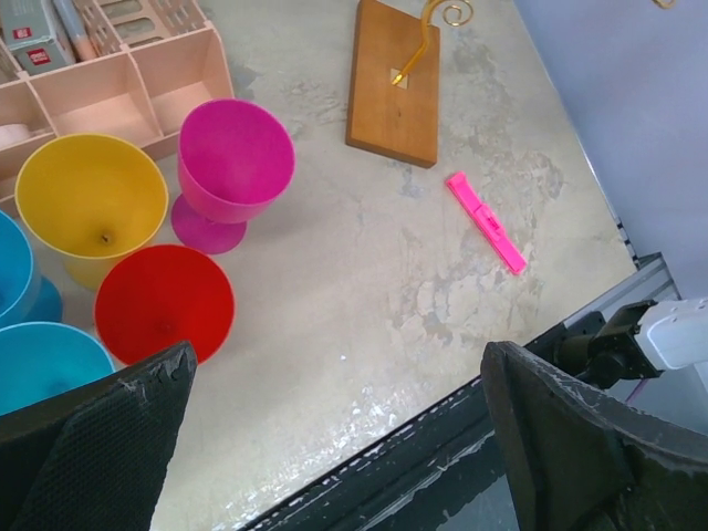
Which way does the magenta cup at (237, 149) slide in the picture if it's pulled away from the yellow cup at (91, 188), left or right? right
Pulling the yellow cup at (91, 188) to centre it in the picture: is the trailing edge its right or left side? left
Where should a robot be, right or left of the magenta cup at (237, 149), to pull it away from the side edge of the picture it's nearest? right
